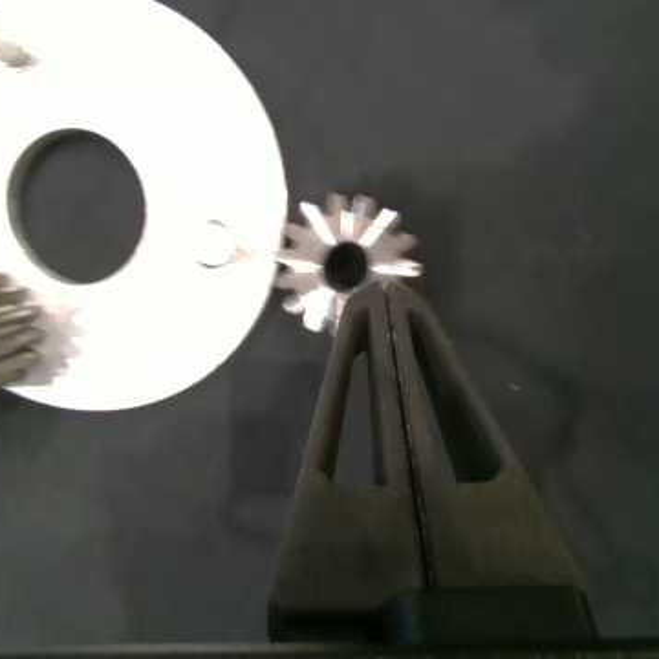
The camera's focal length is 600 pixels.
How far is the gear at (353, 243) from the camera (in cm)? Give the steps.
True span ≈ 3.8 cm
Opposite edges: (287, 288), (397, 214)
Apparent span = √((397 - 287)² + (288 - 214)²) = 133 px
Distance from the camera = focal length · true span / apparent span = 600 · 3.8 / 133 = 17.1 cm
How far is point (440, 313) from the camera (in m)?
0.197
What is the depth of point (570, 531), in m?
0.206
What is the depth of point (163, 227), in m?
0.193
